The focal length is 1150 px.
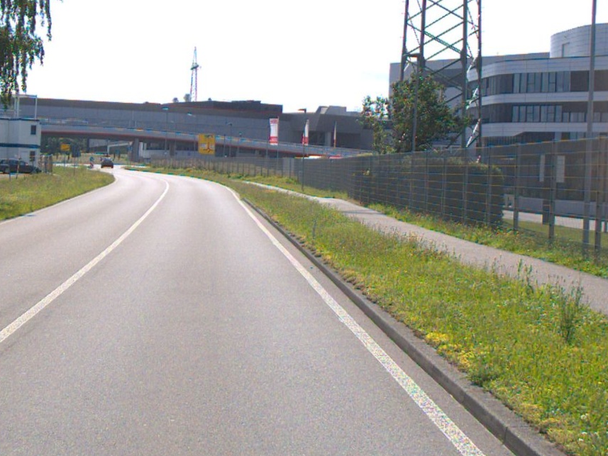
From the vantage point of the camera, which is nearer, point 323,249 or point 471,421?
point 471,421

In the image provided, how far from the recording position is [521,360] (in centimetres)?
818

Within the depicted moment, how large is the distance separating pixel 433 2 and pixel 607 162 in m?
44.6

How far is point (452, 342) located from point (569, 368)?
183cm

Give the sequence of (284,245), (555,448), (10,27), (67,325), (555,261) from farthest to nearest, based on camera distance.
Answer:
1. (10,27)
2. (284,245)
3. (555,261)
4. (67,325)
5. (555,448)

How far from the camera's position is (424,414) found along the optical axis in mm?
7154

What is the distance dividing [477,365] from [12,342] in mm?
3936

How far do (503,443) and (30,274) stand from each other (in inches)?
398

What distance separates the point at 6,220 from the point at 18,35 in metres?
11.7

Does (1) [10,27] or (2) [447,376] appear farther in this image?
(1) [10,27]

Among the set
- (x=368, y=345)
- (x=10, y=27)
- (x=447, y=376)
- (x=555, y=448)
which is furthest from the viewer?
(x=10, y=27)

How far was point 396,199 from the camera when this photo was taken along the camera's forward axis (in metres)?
39.0

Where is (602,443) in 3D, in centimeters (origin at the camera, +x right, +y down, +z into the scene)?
(138, 95, 554)

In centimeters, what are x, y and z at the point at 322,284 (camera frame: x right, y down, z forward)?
(23, 68, 1459)

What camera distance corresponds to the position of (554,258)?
1949 centimetres

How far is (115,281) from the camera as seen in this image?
14662mm

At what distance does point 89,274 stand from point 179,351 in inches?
263

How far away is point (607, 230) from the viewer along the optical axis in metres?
18.0

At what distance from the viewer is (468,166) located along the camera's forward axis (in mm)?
28220

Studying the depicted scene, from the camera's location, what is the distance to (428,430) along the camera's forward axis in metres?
6.79

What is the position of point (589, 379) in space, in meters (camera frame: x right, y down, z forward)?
(1.86, 0.94, 7.77)

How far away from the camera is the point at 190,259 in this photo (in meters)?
18.1

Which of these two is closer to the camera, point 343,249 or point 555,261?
point 343,249
